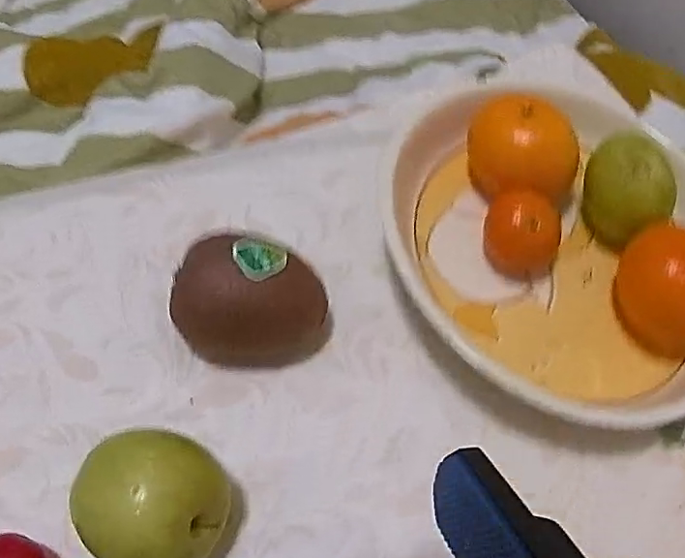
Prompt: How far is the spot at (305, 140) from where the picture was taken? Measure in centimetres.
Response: 34.4

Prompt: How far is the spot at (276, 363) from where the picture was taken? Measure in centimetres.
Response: 25.0

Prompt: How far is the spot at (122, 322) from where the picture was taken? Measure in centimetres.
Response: 25.5

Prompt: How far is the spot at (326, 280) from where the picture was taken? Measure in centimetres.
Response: 27.6

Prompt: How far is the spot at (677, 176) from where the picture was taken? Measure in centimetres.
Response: 29.7

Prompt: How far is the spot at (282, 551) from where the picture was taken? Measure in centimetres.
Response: 20.6

